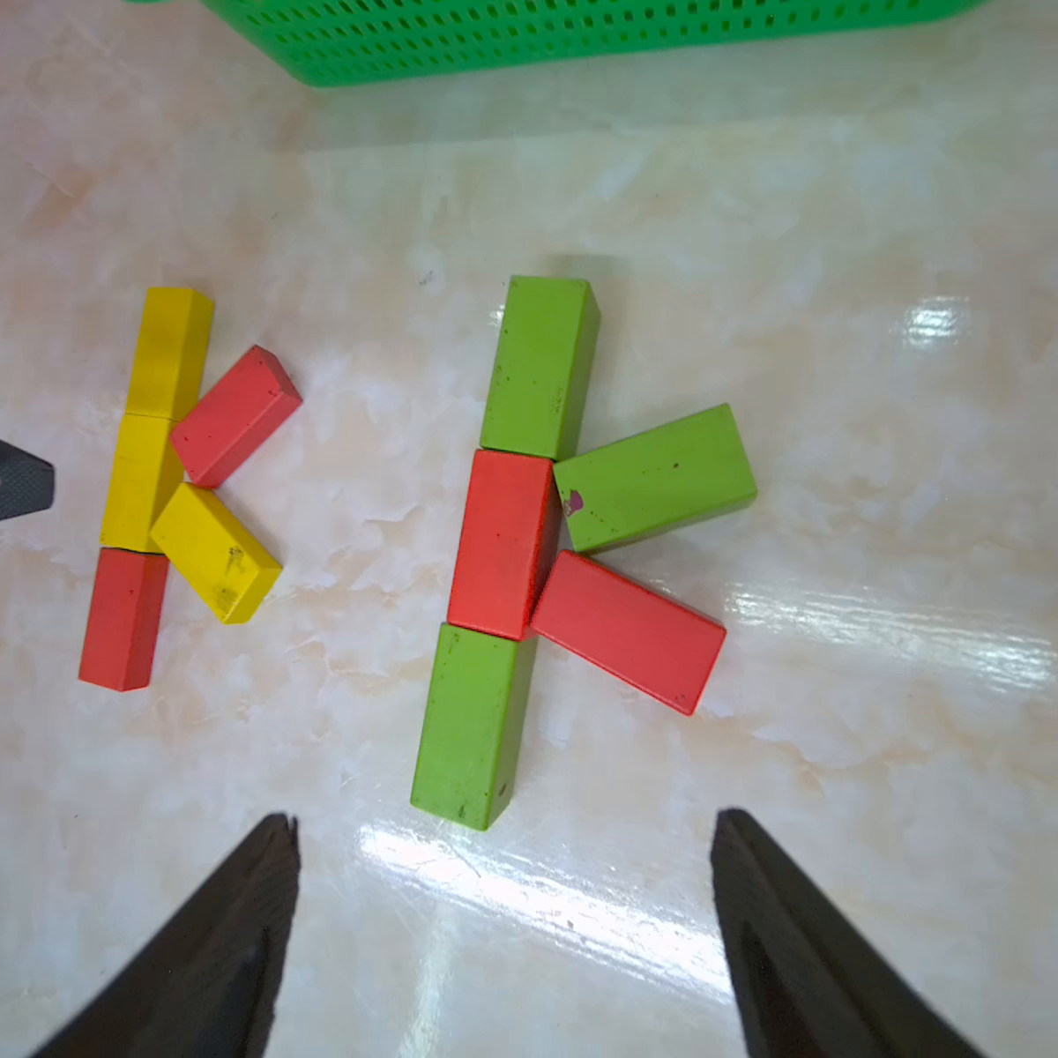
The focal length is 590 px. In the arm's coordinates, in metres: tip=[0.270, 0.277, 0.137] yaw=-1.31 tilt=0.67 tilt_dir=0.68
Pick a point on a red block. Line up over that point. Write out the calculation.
Red block: at (628, 632)
Going straight down, the gripper lands at: (609, 710)
Error right in the picture ≈ 0.010 m
Error up in the picture ≈ 0.027 m
Picture right, in the arm's axes = (cos(yaw), sin(yaw)) = (cos(-1.31), sin(-1.31)) = (0.258, -0.966)
Picture up, in the arm's axes = (-sin(yaw), cos(yaw)) = (0.966, 0.258)
Move = error right * picture right + error up * picture up = 0.010 * (0.258, -0.966) + 0.027 * (0.966, 0.258) = (0.029, -0.003) m
Goal = tip + move = (0.270, 0.277) + (0.029, -0.003) = (0.299, 0.274) m
Distance to move = sqrt(0.029^2 + (-0.003)^2) = 0.029 m
Already lined up (within 0.02 m)? 0.029 >= 0.02, so no
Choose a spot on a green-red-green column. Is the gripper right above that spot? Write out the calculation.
Green-red-green column: at (504, 540)
Going straight down, the gripper lands at: (609, 710)
Error right in the picture ≈ -0.031 m
Error up in the picture ≈ 0.056 m
Picture right, in the arm's axes = (cos(yaw), sin(yaw)) = (cos(-1.31), sin(-1.31)) = (0.258, -0.966)
Picture up, in the arm's axes = (-sin(yaw), cos(yaw)) = (0.966, 0.258)
Move = error right * picture right + error up * picture up = -0.031 * (0.258, -0.966) + 0.056 * (0.966, 0.258) = (0.046, 0.044) m
Goal = tip + move = (0.270, 0.277) + (0.046, 0.044) = (0.316, 0.321) m
Distance to move = sqrt(0.046^2 + 0.044^2) = 0.064 m
Lined up (within 0.02 m)? 0.064 >= 0.02, so no
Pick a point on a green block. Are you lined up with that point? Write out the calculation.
Green block: at (654, 478)
Going straight down, the gripper lands at: (609, 710)
Error right in the picture ≈ 0.021 m
Error up in the picture ≈ 0.073 m
Picture right, in the arm's axes = (cos(yaw), sin(yaw)) = (cos(-1.31), sin(-1.31)) = (0.258, -0.966)
Picture up, in the arm's axes = (-sin(yaw), cos(yaw)) = (0.966, 0.258)
Move = error right * picture right + error up * picture up = 0.021 * (0.258, -0.966) + 0.073 * (0.966, 0.258) = (0.076, -0.001) m
Goal = tip + move = (0.270, 0.277) + (0.076, -0.001) = (0.346, 0.276) m
Distance to move = sqrt(0.076^2 + (-0.001)^2) = 0.076 m
Lined up (within 0.02 m)? 0.076 >= 0.02, so no
